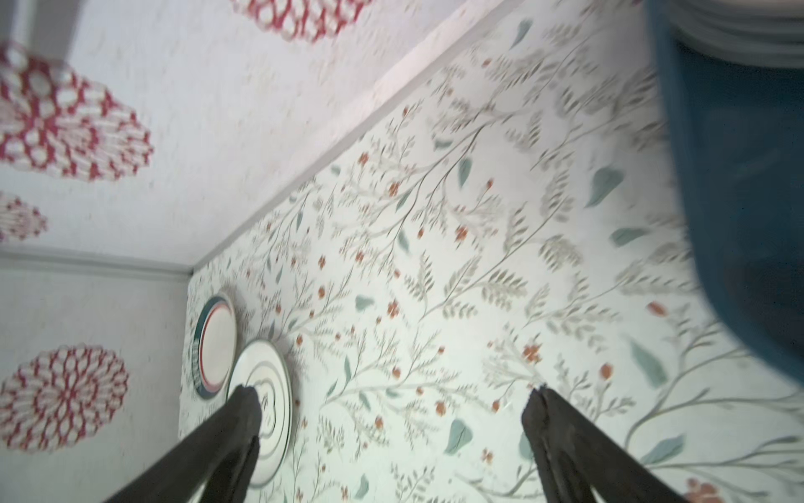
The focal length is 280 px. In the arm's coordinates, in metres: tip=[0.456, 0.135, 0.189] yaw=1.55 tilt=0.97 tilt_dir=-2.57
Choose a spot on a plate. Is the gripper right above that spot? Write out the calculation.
Plate: at (261, 369)
Spot straight below the gripper: (530, 363)
Gap right in the image ≈ -0.389 m
Gap up in the image ≈ -0.028 m
Image right, in the arm's axes = (cos(yaw), sin(yaw)) = (cos(1.55), sin(1.55)) = (0.021, 1.000)
Image up, in the arm's axes = (-sin(yaw), cos(yaw)) = (-1.000, 0.021)
Move = gap right × image right + gap up × image up = -0.389 × (0.021, 1.000) + (-0.028) × (-1.000, 0.021) = (0.020, -0.390) m
New position = tip + move = (0.456, 0.135) + (0.020, -0.390) = (0.476, -0.255) m
Distance to move = √(0.020² + (-0.390)²) = 0.391 m
Lined up (within 0.02 m)? 0.391 ≥ 0.02, so no
